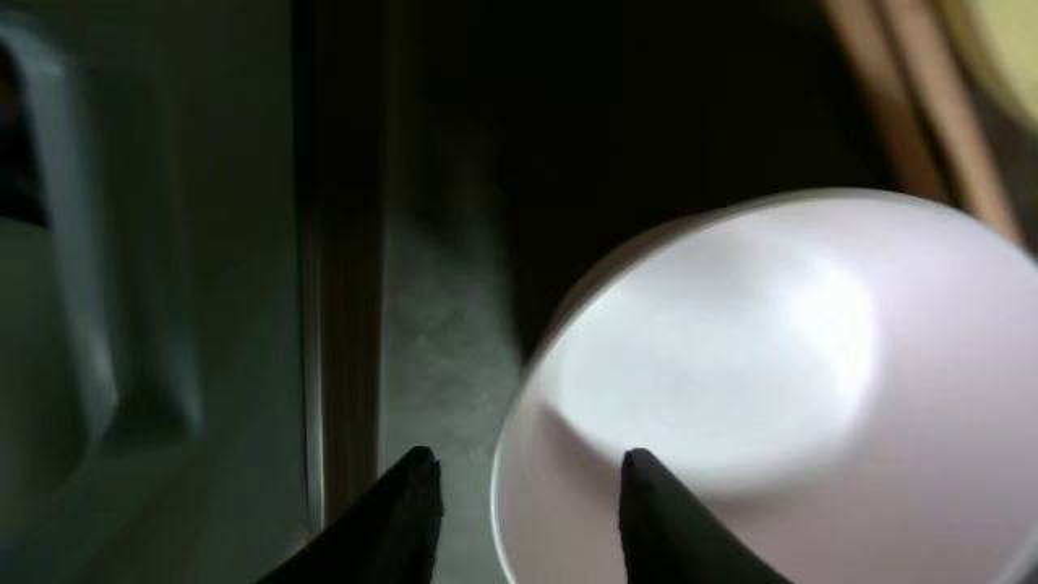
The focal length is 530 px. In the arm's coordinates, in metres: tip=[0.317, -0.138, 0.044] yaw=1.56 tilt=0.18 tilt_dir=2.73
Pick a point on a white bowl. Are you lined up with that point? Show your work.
White bowl: at (790, 343)
Where the gripper would land: (506, 363)
Offset right in the image ~ 0.075 m
Offset up in the image ~ 0.008 m
Image right, in the arm's axes = (cos(yaw), sin(yaw)) = (cos(1.56), sin(1.56)) = (0.011, 1.000)
Image up, in the arm's axes = (-sin(yaw), cos(yaw)) = (-1.000, 0.011)
Move = offset right * image right + offset up * image up = 0.075 * (0.011, 1.000) + 0.008 * (-1.000, 0.011) = (-0.007, 0.075) m
Target = tip + move = (0.317, -0.138) + (-0.007, 0.075) = (0.310, -0.063) m
Distance to move = sqrt((-0.007)**2 + 0.075**2) = 0.075 m
Lined up (within 0.02 m)? 0.075 >= 0.02, so no
